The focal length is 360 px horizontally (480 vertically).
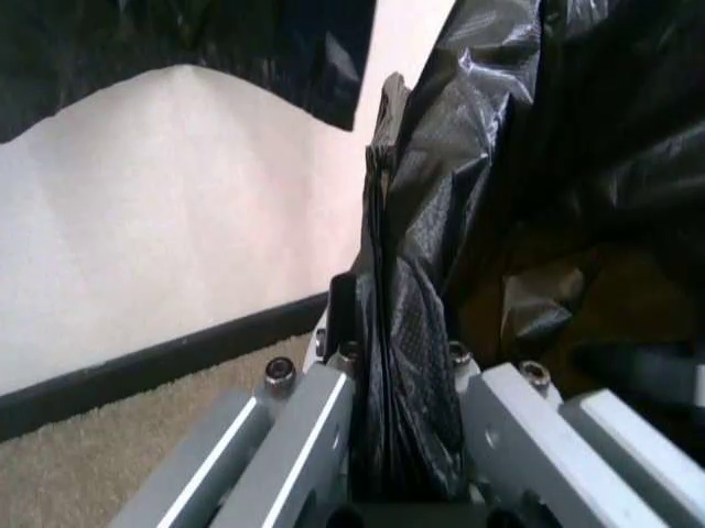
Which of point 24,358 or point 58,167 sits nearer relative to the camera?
point 58,167

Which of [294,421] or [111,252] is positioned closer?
[294,421]

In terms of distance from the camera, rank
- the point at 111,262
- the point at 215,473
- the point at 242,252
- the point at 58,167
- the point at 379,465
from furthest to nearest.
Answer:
the point at 242,252 → the point at 111,262 → the point at 58,167 → the point at 379,465 → the point at 215,473

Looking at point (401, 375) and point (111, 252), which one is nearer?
point (401, 375)

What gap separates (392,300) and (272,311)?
43.8 centimetres

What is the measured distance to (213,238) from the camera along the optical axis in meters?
0.409

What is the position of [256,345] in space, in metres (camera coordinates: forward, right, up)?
(0.524, -0.138, -0.086)

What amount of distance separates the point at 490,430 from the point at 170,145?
13.55 inches

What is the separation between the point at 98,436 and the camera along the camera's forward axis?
0.414 m

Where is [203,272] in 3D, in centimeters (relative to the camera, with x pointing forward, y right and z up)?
(42.4, -17.6, -0.4)

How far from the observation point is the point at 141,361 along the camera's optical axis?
436mm

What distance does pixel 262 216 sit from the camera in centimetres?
42.8

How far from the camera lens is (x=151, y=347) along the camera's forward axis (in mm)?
438

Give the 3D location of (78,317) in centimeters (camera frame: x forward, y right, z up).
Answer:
(37.3, -28.7, -3.9)

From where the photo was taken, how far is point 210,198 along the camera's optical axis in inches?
15.05

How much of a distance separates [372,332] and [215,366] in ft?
1.491

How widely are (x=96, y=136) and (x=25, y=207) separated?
0.075m

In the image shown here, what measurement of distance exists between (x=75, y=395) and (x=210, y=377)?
150mm

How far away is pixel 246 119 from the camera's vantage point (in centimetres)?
35.9

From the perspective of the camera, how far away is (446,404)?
3.58 inches

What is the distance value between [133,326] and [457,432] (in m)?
0.426

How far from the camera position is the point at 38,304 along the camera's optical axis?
34.4 centimetres

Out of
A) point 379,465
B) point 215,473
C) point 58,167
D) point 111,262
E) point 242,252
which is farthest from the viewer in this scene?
point 242,252
